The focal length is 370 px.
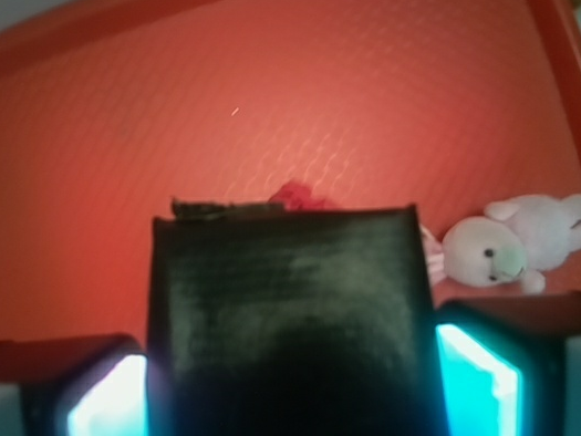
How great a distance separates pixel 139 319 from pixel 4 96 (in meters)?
0.158

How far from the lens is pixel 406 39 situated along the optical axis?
208 mm

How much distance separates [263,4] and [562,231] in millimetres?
203

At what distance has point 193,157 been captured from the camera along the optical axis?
208 millimetres

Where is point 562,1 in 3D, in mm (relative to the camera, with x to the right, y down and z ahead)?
(155, -124, 192)

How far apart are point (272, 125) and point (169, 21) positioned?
3.37 inches

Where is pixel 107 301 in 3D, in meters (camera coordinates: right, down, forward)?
(-0.106, 0.048, 0.208)

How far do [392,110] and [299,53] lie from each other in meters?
0.062

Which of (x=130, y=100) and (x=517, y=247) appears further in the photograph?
(x=130, y=100)

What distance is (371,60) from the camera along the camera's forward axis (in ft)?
0.682

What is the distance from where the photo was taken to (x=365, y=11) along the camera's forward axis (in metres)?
0.208

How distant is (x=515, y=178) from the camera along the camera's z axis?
8.16 inches

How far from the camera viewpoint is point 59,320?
0.681 feet

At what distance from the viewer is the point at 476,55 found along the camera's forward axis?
8.18 inches

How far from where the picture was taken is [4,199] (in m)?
0.209

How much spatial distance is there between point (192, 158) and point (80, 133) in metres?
0.068

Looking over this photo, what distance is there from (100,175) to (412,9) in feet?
0.671

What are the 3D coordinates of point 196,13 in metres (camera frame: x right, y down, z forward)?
(-0.054, -0.118, 0.208)

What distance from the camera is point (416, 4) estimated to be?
20.8 cm
